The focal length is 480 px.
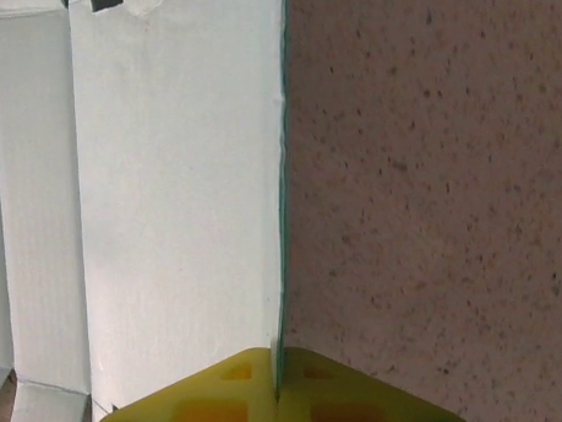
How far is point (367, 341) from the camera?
0.236 m

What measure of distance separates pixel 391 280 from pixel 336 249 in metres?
0.031

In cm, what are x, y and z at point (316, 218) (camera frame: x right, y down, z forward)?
(1.7, 0.4, 23.2)

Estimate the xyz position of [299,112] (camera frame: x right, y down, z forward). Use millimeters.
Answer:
(9, -47, 229)

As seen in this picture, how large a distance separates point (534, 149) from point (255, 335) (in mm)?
184

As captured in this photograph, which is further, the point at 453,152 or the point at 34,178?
the point at 453,152

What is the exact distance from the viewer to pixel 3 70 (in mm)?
169

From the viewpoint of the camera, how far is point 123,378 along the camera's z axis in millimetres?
173

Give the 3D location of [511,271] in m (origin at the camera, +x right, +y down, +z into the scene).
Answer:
(0.115, 0.030, 0.242)

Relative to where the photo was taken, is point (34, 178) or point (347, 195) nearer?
point (34, 178)

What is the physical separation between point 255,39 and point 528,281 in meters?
0.196

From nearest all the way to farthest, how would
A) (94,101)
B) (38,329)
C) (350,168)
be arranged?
(94,101) → (38,329) → (350,168)

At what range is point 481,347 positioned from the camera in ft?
0.793

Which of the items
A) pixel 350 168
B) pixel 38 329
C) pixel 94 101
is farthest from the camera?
pixel 350 168

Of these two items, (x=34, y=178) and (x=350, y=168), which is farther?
(x=350, y=168)

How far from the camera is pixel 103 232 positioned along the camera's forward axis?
6.51 inches

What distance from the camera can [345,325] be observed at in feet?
0.770

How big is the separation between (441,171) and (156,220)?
0.148 metres

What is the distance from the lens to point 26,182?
17.3 cm

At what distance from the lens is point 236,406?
0.072 metres

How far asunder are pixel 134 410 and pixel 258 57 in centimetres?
8.7

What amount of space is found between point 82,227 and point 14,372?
71mm

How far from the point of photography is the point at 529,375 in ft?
0.803
